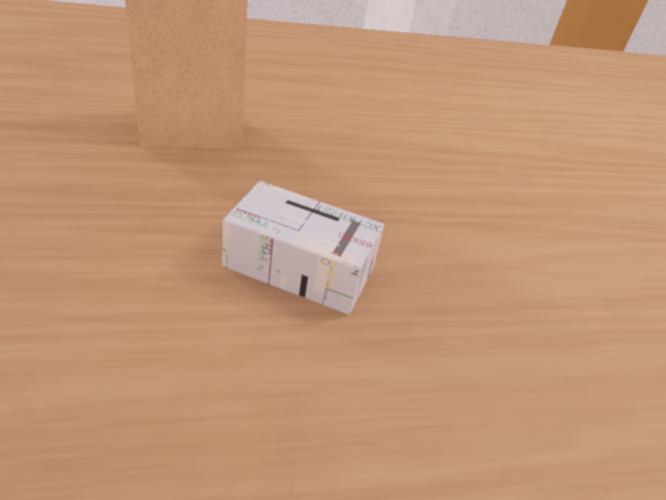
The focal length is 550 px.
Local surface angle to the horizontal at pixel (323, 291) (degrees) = 90
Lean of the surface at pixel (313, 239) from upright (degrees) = 90
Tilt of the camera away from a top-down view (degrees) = 50
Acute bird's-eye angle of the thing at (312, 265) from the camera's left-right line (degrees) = 21
